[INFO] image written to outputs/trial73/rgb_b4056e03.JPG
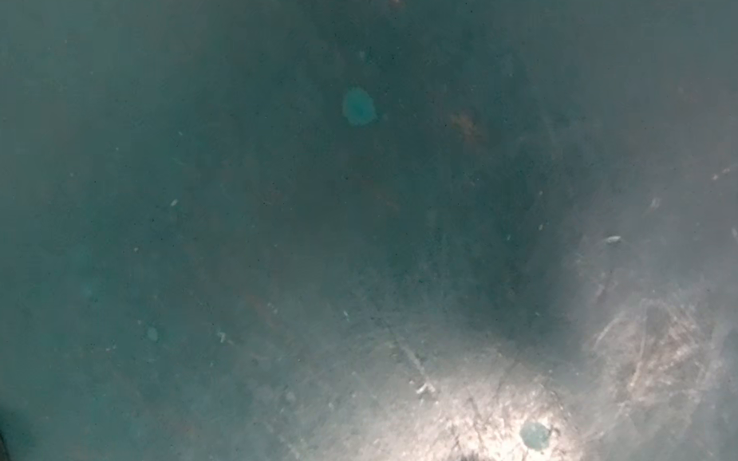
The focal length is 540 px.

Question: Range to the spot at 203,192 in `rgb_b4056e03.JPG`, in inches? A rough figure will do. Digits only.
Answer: 7

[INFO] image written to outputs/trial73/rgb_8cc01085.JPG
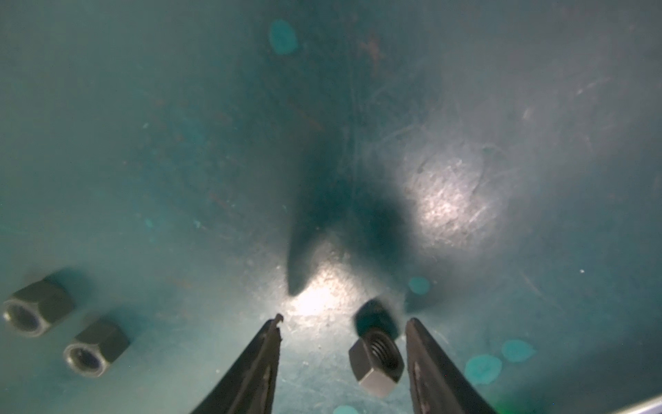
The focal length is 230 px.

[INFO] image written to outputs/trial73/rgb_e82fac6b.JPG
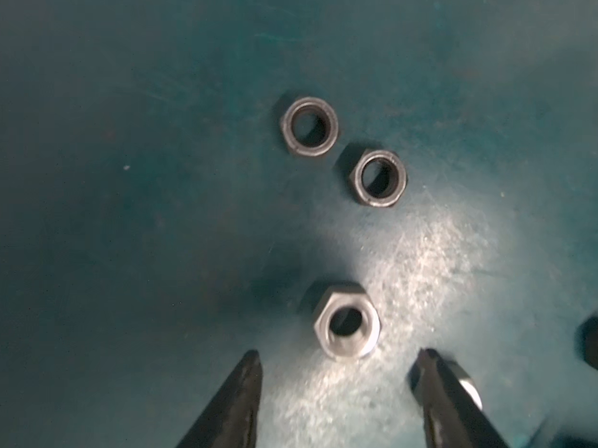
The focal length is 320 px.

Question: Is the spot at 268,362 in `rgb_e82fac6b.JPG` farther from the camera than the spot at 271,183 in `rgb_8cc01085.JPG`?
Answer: Yes

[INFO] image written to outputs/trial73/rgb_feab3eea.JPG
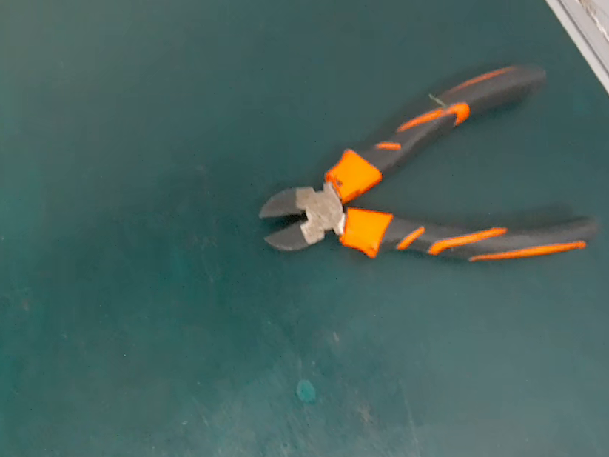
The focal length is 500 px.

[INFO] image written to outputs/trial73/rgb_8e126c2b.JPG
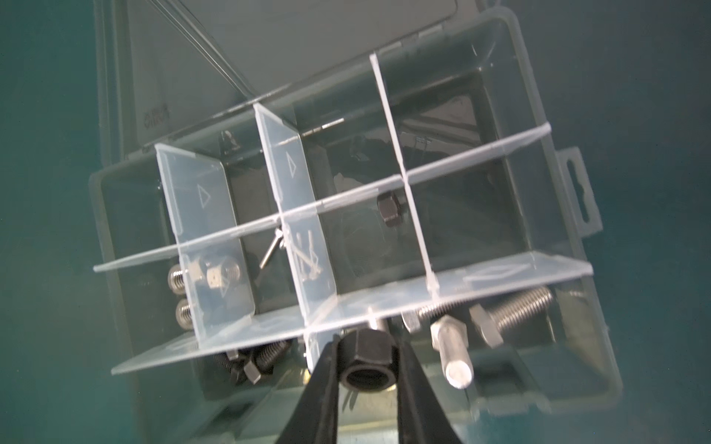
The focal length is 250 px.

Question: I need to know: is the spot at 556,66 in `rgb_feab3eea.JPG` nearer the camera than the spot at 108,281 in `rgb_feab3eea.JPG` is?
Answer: No

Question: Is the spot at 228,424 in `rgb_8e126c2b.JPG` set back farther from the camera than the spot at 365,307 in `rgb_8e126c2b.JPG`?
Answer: Yes

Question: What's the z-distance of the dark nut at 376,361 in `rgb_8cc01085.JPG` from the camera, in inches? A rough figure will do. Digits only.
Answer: 4

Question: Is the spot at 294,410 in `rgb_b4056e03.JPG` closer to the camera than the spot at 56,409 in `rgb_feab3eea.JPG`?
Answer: Yes

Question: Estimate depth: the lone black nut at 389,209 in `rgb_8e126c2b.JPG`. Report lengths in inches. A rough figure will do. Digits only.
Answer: 7

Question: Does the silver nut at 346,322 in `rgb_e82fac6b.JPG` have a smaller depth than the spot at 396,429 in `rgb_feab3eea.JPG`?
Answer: Yes

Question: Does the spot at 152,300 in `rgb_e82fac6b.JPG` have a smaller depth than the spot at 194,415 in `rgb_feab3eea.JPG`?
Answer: Yes

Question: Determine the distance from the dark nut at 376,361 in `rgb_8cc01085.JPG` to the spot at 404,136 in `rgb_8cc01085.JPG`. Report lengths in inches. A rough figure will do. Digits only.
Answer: 3

